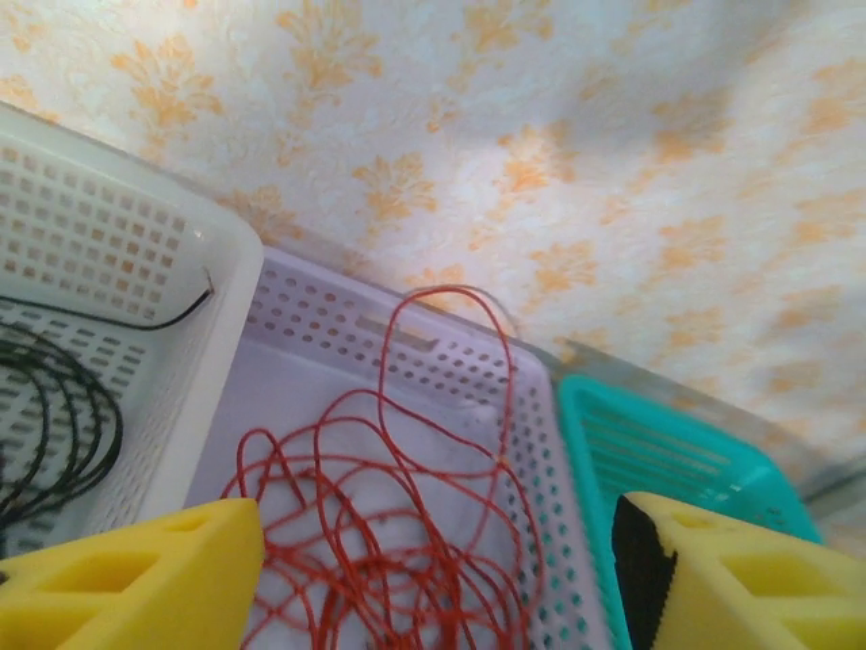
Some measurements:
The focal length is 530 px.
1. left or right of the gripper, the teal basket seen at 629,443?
right
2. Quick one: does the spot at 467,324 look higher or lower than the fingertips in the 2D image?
higher
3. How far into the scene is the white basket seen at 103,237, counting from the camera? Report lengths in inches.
12.9 inches
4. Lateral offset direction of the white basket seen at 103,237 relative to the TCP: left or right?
left
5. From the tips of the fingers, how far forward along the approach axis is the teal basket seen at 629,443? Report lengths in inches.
11.7 inches
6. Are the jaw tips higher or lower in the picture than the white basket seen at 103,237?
lower
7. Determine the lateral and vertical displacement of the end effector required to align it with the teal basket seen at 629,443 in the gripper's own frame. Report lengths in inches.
6.6 inches to the right, 8.5 inches down
